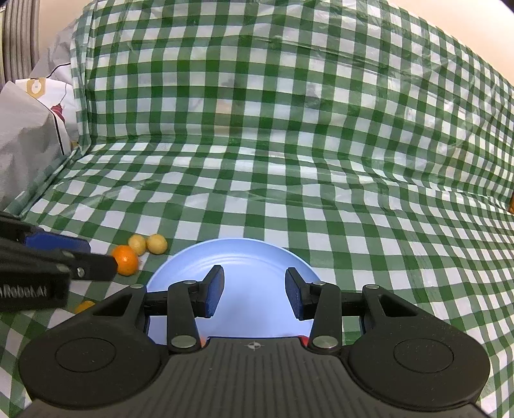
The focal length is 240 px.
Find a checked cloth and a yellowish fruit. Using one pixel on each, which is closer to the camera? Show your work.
Checked cloth: at (343, 134), depth ≈ 48.8 cm
Yellowish fruit: at (156, 243), depth ≈ 28.7 cm
Depths: 28.7 < 48.8
Closer: yellowish fruit
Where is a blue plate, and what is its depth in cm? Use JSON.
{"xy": [254, 308], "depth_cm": 24.5}
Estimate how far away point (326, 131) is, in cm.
48.6
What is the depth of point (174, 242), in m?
0.309
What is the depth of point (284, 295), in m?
0.258
